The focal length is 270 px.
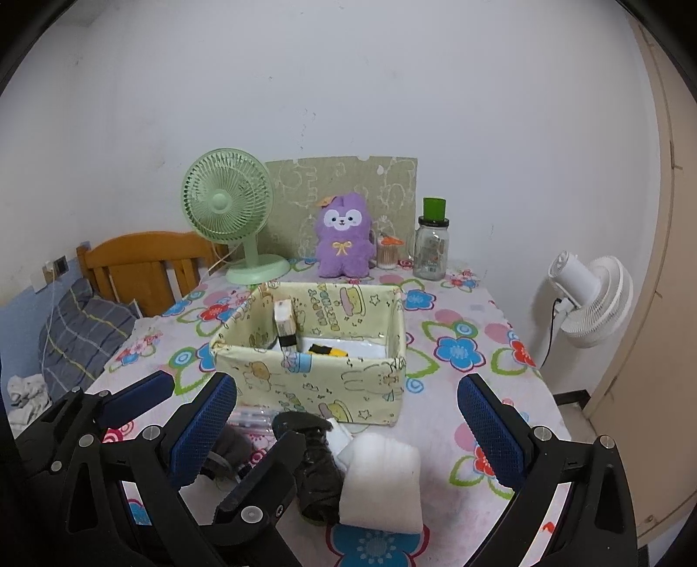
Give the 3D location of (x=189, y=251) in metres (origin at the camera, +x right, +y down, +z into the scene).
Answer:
(-0.513, -0.154, 0.761)

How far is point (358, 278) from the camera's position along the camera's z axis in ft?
2.033

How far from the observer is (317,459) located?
0.200 meters

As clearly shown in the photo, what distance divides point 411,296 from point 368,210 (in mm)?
285

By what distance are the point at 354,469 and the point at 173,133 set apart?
0.970 metres

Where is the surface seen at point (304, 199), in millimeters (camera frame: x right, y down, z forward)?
(-114, -270, 694)

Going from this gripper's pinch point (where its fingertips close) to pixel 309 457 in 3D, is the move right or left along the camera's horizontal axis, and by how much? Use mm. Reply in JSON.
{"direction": "left", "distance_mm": 33}

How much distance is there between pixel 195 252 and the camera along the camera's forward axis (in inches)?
29.87

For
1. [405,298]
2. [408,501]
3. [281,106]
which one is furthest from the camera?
[281,106]

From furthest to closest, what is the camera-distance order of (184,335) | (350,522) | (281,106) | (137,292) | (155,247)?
1. (137,292)
2. (155,247)
3. (281,106)
4. (184,335)
5. (350,522)

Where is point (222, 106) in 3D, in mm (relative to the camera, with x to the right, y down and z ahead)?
(-359, -559, 569)

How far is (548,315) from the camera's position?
0.752 m

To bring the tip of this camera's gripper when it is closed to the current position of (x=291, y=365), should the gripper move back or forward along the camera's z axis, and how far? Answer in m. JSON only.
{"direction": "forward", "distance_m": 0.106}

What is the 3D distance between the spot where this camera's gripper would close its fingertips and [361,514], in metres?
0.127

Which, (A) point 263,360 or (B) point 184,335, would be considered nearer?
(A) point 263,360

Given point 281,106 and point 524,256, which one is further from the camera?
point 524,256

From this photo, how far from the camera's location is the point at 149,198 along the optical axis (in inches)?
28.01

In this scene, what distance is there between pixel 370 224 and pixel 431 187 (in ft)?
0.655

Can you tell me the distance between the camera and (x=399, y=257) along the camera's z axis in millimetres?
674

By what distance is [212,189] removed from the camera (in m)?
0.470

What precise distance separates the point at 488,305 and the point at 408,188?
1.195 feet

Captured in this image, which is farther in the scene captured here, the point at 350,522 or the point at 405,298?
the point at 405,298

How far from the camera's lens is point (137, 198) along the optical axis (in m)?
0.711

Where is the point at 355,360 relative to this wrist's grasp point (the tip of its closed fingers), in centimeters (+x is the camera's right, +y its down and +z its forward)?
(0.7, 1.6, 9.7)

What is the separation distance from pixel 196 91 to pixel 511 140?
93.4cm

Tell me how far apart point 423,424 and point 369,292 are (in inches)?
7.15

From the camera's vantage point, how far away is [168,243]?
753 millimetres
